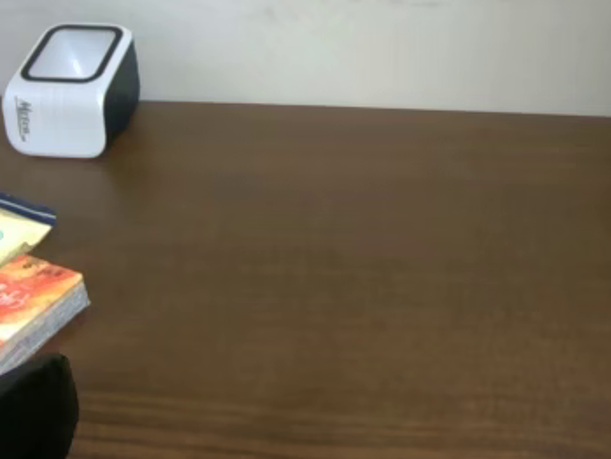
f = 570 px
To back the gripper away from the small packet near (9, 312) along the image's horizontal axis, should it move left or right? right
After a forward step of 3 inches, would the gripper's fingertips sit short of the small packet? Yes
